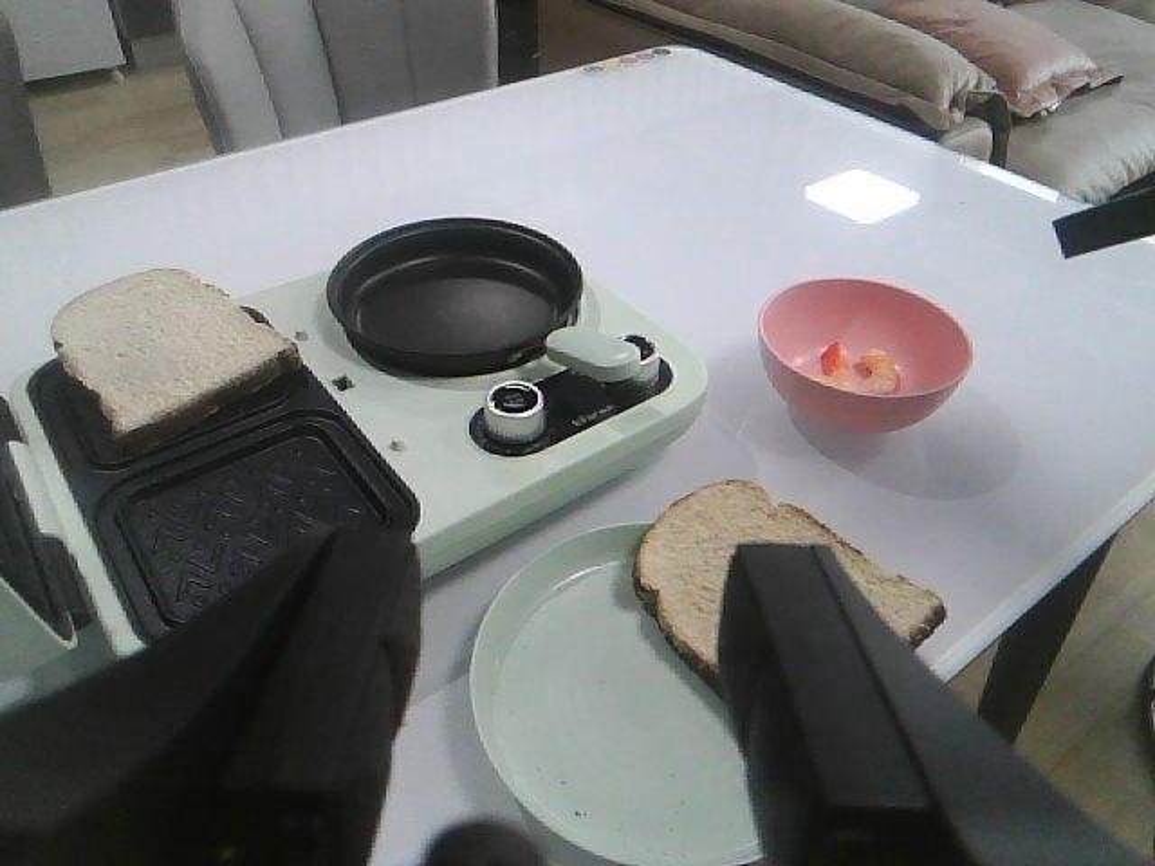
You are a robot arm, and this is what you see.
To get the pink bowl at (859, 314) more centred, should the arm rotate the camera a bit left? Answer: no
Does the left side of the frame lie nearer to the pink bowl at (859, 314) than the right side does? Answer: no
